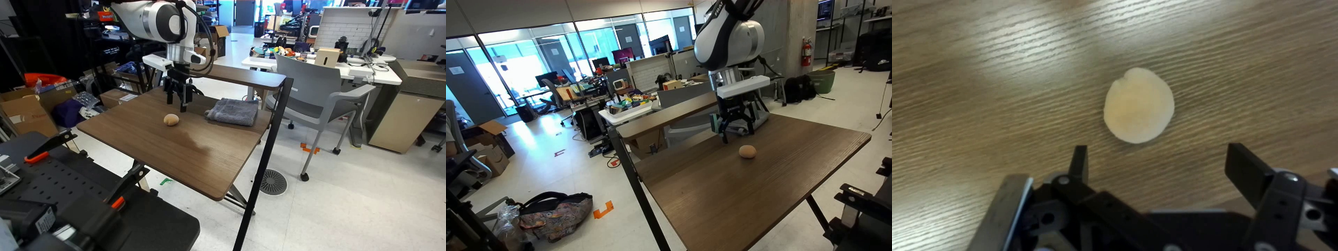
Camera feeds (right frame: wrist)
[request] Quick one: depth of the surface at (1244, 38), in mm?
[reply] about 201 mm
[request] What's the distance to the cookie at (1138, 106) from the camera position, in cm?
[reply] about 20.4 cm
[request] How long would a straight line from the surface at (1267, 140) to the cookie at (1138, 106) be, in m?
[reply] about 0.109 m
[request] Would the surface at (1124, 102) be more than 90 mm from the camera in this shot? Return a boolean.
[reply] true
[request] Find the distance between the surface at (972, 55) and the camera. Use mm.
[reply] about 208 mm
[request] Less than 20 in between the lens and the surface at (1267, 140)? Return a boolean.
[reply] true
